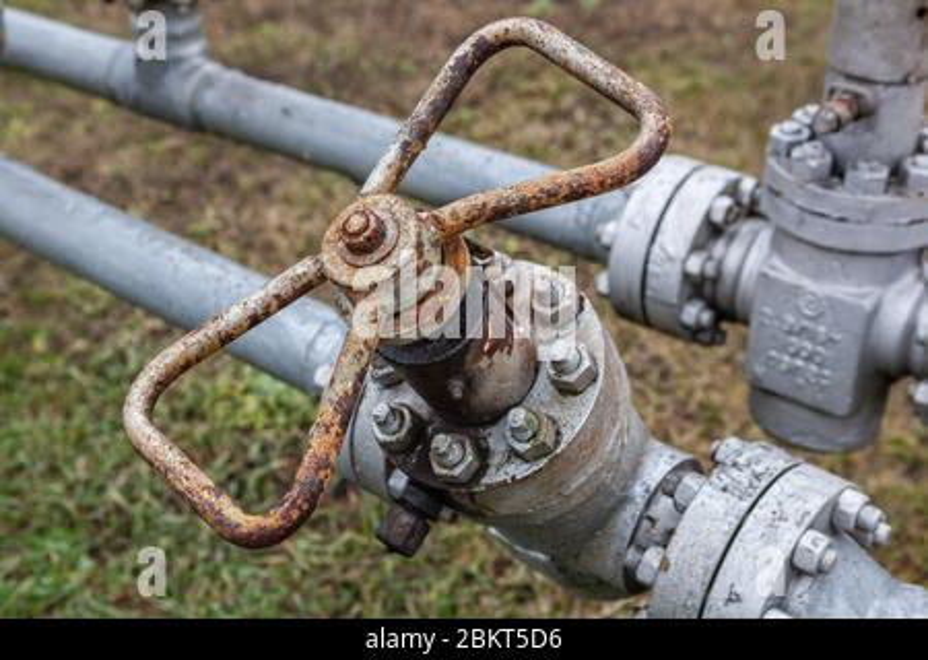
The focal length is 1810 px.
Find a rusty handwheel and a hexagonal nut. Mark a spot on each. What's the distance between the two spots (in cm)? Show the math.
Rusty handwheel: pixel (380, 262), depth ≈ 99.4 cm
Hexagonal nut: pixel (403, 531), depth ≈ 122.0 cm
Difference across the image ≈ 17.2 cm
Depth difference = 122.0 - 99.4 = 22.6 cm
Distance = √(difference across the image² + depth difference²) = √(17.2² + 22.6²) = 28.4 cm
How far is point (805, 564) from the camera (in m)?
1.130
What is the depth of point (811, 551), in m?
1.127
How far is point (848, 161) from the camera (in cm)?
141.0
